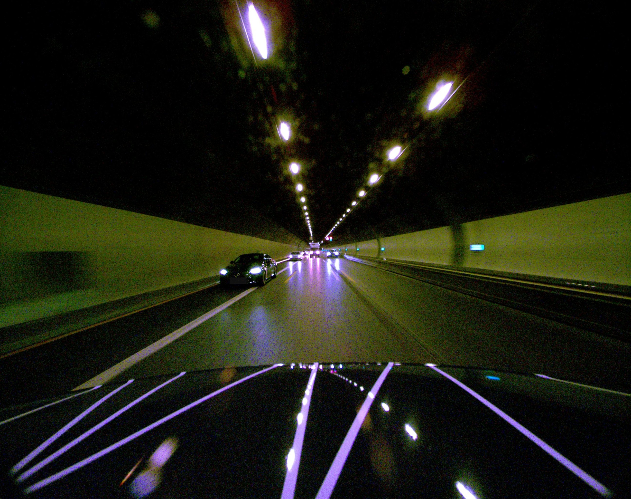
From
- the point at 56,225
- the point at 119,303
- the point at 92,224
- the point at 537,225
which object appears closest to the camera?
the point at 56,225

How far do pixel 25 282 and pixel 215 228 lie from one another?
31.0 ft

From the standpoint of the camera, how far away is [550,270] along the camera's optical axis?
9.44 metres

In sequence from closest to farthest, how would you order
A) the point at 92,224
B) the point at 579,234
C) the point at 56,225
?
the point at 56,225 → the point at 92,224 → the point at 579,234

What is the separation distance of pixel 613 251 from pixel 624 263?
1.56ft

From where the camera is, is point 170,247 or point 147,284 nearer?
point 147,284

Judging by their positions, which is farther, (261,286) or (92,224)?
(261,286)

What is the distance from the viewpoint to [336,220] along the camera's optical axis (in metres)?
47.7

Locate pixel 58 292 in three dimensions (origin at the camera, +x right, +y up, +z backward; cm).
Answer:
(-662, -105, -568)

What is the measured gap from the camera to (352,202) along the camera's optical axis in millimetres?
28444

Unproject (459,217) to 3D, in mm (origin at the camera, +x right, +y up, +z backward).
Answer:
(9607, 2334, -14966)

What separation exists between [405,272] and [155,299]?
11.1m

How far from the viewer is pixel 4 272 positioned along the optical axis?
15.8ft

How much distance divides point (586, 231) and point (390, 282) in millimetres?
7270

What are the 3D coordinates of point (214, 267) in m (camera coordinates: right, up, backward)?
(-6.58, -1.01, -14.33)

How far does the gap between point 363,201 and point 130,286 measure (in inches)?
908

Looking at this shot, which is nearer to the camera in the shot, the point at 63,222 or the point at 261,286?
the point at 63,222

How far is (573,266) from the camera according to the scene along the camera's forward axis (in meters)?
8.65

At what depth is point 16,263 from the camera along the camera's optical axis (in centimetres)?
501

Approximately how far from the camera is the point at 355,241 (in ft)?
184

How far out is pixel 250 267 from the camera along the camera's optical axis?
10078 mm

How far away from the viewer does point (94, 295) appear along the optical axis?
6.51 metres

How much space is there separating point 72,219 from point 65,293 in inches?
77.9
